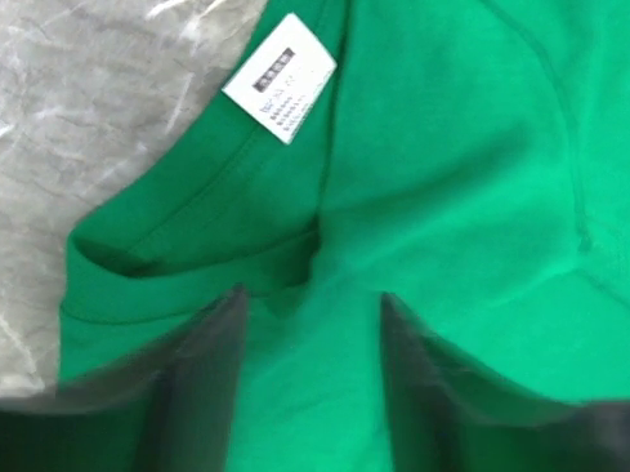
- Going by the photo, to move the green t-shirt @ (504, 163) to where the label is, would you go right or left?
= left
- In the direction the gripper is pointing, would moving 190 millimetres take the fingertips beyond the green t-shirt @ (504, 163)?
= Yes.
